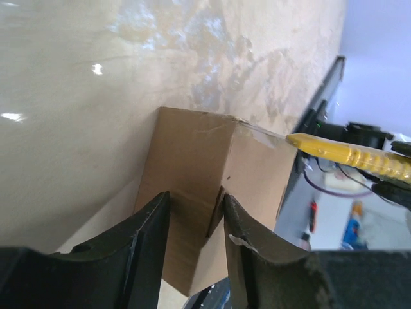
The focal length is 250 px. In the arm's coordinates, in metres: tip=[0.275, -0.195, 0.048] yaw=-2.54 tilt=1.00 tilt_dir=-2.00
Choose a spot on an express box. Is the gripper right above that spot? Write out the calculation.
Express box: at (193, 167)
Where the gripper would land: (156, 181)
Error right in the image ≈ 0.002 m
Error up in the image ≈ 0.018 m
Image right, in the arm's axes = (cos(yaw), sin(yaw)) = (cos(-2.54), sin(-2.54)) = (-0.824, -0.566)
Image up, in the arm's axes = (-sin(yaw), cos(yaw)) = (0.566, -0.824)
Move = error right × image right + error up × image up = 0.002 × (-0.824, -0.566) + 0.018 × (0.566, -0.824) = (0.009, -0.016) m
New position = tip + move = (0.275, -0.195) + (0.009, -0.016) = (0.284, -0.211) m
Length of the move = √(0.009² + (-0.016)²) = 0.018 m
Lined up (within 0.02 m)? 0.018 < 0.02, so yes
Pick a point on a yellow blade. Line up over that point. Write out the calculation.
Yellow blade: at (347, 154)
Where the gripper would land: (156, 181)
Error right in the image ≈ 0.023 m
Error up in the image ≈ 0.037 m
Image right, in the arm's axes = (cos(yaw), sin(yaw)) = (cos(-2.54), sin(-2.54)) = (-0.824, -0.566)
Image up, in the arm's axes = (-sin(yaw), cos(yaw)) = (0.566, -0.824)
Move = error right × image right + error up × image up = 0.023 × (-0.824, -0.566) + 0.037 × (0.566, -0.824) = (0.002, -0.044) m
New position = tip + move = (0.275, -0.195) + (0.002, -0.044) = (0.277, -0.239) m
Length of the move = √(0.002² + (-0.044)²) = 0.044 m
Lined up to begin with (within 0.02 m)? 0.044 ≥ 0.02, so no
